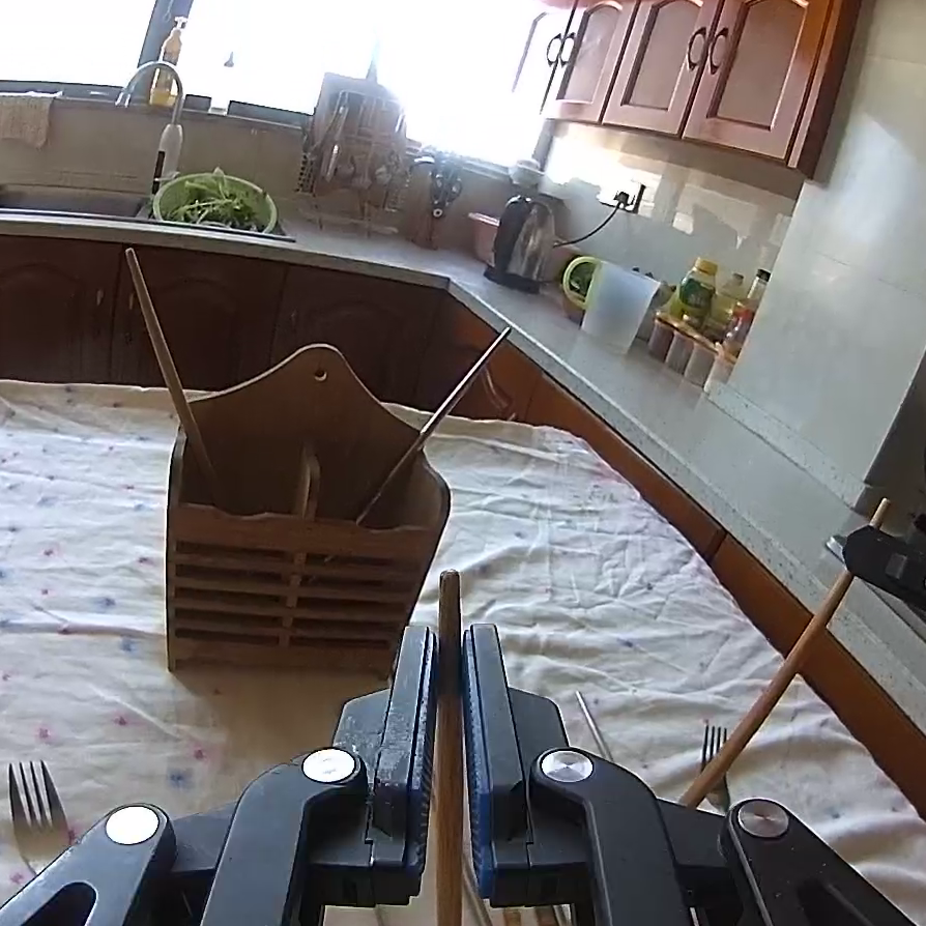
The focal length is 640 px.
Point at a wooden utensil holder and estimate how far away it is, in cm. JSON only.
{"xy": [267, 584], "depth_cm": 33.0}
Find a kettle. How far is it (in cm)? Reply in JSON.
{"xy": [521, 252], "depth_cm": 146.3}
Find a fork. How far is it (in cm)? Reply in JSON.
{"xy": [37, 813], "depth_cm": 22.8}
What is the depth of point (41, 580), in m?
0.361
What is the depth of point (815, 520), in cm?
72.3
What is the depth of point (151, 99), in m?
1.354
